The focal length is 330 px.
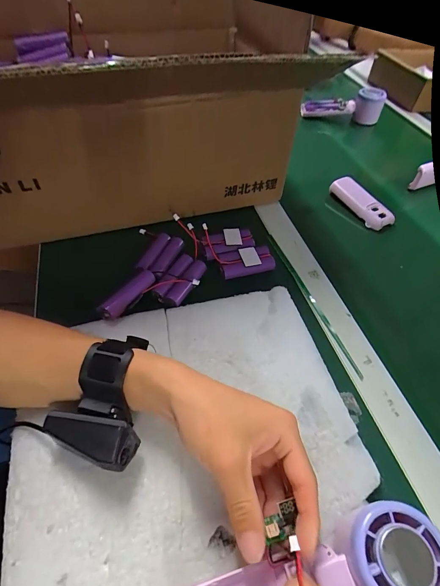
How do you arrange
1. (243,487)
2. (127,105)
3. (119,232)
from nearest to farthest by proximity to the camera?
(243,487), (127,105), (119,232)

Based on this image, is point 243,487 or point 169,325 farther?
point 169,325

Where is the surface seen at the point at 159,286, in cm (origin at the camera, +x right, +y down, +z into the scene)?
(-6.7, -0.8, 36.7)

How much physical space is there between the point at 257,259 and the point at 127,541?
29.1cm

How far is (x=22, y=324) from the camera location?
0.28 metres

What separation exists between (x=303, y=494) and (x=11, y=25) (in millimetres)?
562

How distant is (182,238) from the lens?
16.99 inches

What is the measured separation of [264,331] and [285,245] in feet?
0.53

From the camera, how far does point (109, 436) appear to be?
0.23 metres

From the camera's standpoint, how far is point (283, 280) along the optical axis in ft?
1.29

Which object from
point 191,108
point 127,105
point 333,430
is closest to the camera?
point 333,430

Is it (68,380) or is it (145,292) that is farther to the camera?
(145,292)

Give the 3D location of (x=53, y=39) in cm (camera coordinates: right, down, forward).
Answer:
(-20.3, -30.9, 40.5)

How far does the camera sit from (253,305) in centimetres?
36.7

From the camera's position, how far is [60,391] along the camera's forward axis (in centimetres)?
26.0

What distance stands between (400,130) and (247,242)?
0.69m

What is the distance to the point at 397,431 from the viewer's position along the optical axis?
30.1 cm

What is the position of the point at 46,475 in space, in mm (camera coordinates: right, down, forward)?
(-133, 141, 256)

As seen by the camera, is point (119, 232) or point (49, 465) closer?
point (49, 465)

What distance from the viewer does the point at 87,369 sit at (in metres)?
0.25

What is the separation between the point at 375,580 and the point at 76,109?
0.43 metres

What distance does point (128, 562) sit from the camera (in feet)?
0.74

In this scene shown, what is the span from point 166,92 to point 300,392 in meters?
0.31
